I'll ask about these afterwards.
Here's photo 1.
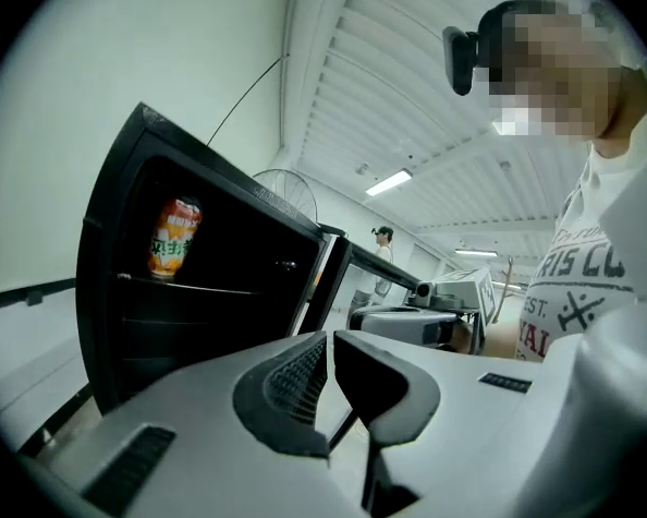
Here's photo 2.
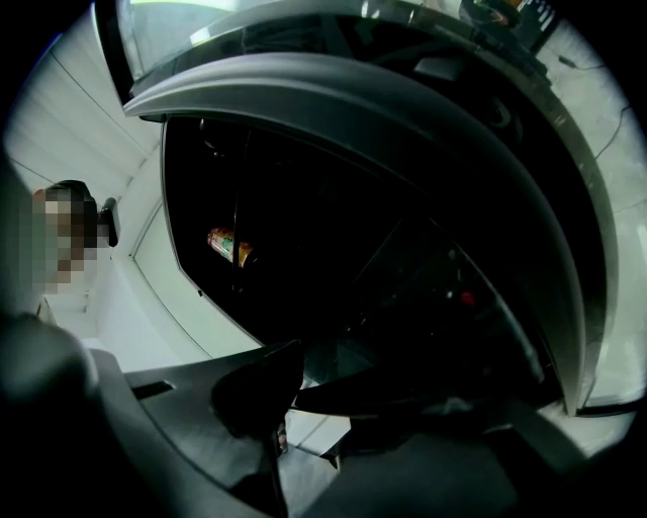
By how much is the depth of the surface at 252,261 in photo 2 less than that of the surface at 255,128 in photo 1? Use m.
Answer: 1.07
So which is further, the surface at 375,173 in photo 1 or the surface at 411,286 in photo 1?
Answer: surface at 375,173 in photo 1
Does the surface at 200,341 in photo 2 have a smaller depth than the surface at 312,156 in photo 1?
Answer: Yes.
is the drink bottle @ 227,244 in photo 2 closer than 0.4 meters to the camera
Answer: Yes.
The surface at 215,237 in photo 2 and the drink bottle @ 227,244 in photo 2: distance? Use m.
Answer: 0.04
